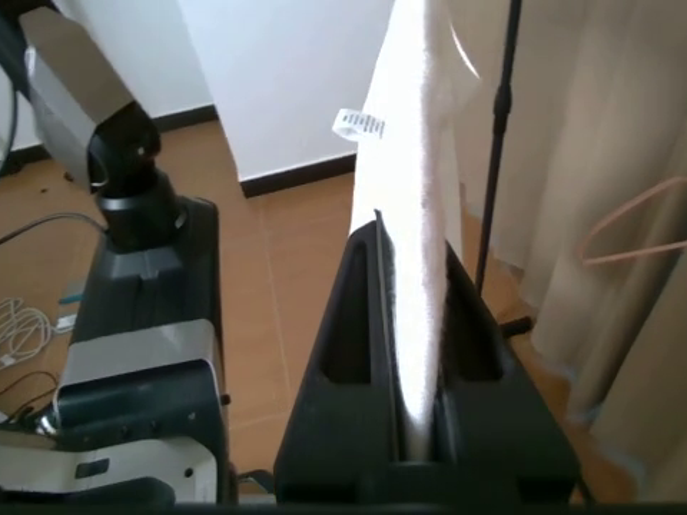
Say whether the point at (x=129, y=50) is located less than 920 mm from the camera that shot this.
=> no
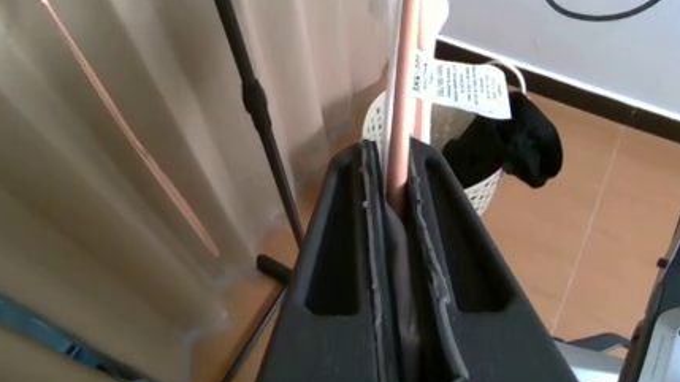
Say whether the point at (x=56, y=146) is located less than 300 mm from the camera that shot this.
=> no
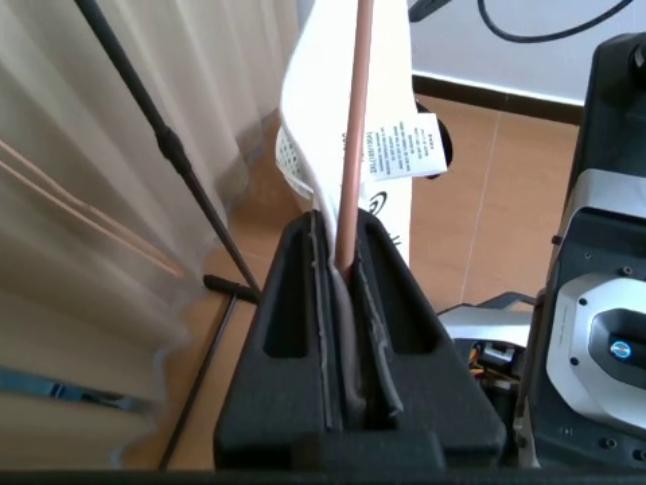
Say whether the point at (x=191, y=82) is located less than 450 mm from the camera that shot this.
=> no
